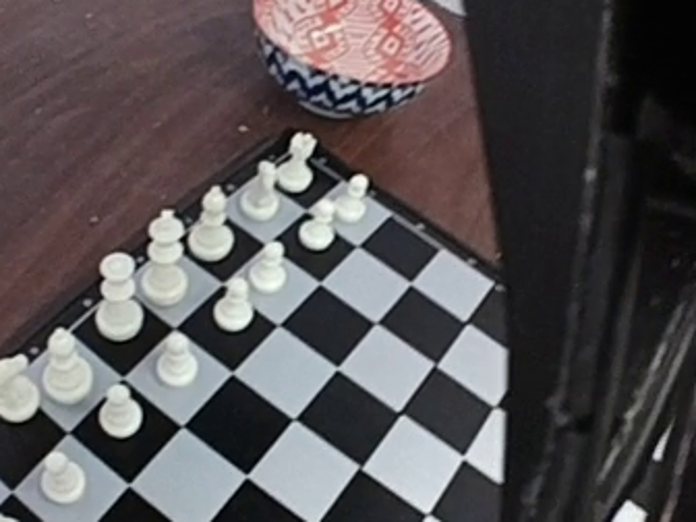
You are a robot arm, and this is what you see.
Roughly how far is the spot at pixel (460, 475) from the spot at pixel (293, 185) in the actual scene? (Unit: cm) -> 16.3 cm
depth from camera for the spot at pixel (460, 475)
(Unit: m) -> 0.272 m
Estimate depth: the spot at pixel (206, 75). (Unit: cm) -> 41.9 cm
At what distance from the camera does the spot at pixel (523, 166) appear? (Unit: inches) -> 2.6 in
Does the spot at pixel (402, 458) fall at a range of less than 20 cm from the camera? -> No
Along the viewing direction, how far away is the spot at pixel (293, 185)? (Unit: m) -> 0.346 m
